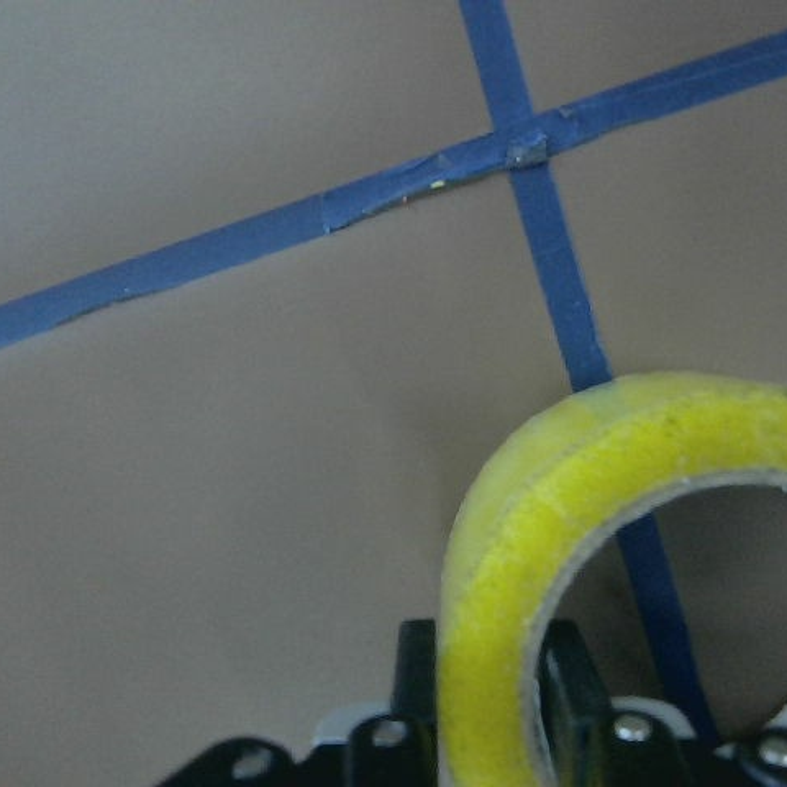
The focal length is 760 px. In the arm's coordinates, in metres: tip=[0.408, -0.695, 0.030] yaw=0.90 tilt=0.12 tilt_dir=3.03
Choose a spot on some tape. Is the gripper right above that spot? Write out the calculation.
Tape: at (633, 443)
Where the gripper would land: (487, 667)
Gap right in the picture: about 0.026 m
Gap up in the picture: about 0.049 m
Picture right, in the arm's axes = (cos(yaw), sin(yaw)) = (cos(0.90), sin(0.90)) = (0.622, 0.783)
Picture up, in the arm's axes = (-sin(yaw), cos(yaw)) = (-0.783, 0.622)
Move = gap right * picture right + gap up * picture up = 0.026 * (0.622, 0.783) + 0.049 * (-0.783, 0.622) = (-0.022, 0.051) m
New position = tip + move = (0.408, -0.695) + (-0.022, 0.051) = (0.386, -0.644) m
Length of the move = sqrt((-0.022)^2 + 0.051^2) = 0.056 m
Lined up (within 0.02 m)? 0.056 >= 0.02, so no
